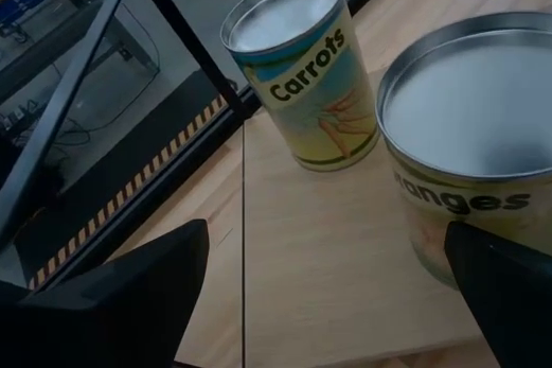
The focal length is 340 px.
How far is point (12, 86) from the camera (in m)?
1.935
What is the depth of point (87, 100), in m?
2.471
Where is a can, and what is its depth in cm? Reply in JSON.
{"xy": [287, 32], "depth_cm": 17.3}
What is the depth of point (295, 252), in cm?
21.2
